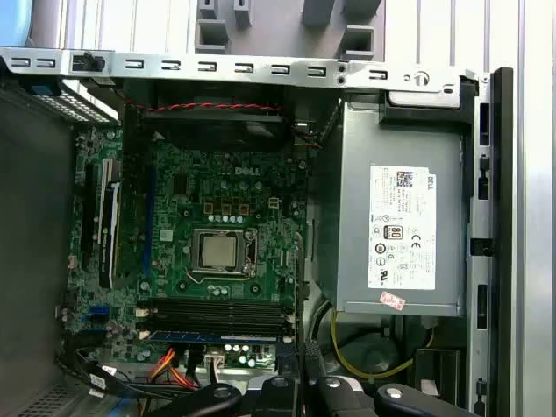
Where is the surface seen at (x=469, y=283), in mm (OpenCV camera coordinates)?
(117, 46, 212)

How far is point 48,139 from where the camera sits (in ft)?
1.062

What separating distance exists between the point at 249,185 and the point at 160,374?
193 mm

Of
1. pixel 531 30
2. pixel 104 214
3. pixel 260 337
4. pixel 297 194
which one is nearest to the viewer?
pixel 104 214

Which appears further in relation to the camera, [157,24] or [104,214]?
[157,24]

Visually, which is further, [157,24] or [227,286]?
[157,24]

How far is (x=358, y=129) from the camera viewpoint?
0.224 meters

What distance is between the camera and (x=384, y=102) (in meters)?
0.214

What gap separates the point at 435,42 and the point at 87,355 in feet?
1.607

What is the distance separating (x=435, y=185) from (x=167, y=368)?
0.255 metres

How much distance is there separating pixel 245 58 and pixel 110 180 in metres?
0.212

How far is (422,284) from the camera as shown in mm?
218

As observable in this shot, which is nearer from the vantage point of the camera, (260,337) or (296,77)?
(296,77)

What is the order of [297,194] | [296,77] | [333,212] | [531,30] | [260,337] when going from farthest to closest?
[531,30], [297,194], [260,337], [333,212], [296,77]

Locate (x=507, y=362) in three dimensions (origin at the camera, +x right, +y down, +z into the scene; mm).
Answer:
(133, 89, 199)

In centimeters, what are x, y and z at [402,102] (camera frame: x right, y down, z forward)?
(7.6, -6.5, 21.1)

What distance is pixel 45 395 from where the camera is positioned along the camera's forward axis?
313 mm

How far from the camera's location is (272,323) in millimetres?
348

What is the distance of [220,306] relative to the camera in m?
0.349

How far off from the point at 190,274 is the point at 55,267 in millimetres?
131

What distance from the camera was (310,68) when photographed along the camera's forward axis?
210 mm

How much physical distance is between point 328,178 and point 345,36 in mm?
169

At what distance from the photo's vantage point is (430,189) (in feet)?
0.725
